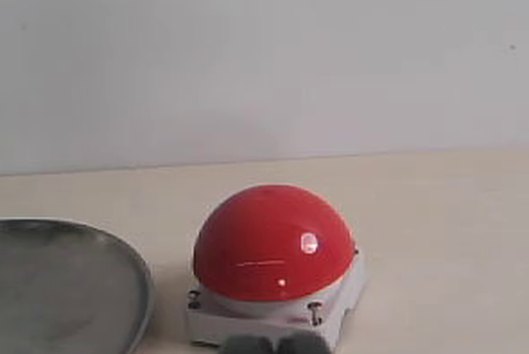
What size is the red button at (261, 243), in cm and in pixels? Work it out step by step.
Physical size ≈ 8.7 cm
Opposite edges: (196, 243), (354, 243)
Size in the image = 354 − 196 = 158 px
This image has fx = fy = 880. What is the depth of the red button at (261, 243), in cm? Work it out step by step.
Distance from the camera = focal length × physical size / size in the image = 880 × 8.7 / 158 = 48.5 cm
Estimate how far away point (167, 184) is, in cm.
70.1
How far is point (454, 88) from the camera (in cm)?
67.3
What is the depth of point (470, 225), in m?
0.58
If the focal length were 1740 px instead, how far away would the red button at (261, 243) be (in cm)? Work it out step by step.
Distance from the camera = focal length × physical size / size in the image = 1740 × 8.7 / 158 = 95.8 cm
